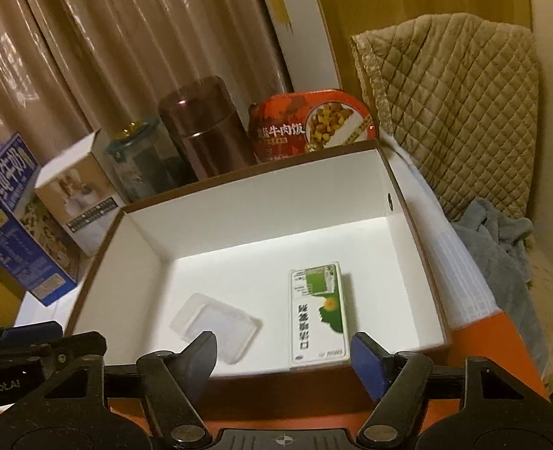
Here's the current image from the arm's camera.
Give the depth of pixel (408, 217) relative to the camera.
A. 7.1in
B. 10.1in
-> B.
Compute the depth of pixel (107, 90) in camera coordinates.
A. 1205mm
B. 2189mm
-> A.
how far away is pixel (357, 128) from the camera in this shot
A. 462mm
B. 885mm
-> A.
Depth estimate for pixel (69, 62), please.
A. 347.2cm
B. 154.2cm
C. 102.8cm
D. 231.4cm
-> C.
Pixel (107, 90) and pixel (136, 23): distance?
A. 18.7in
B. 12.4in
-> B.
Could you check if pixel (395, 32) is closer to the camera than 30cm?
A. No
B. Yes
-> A.
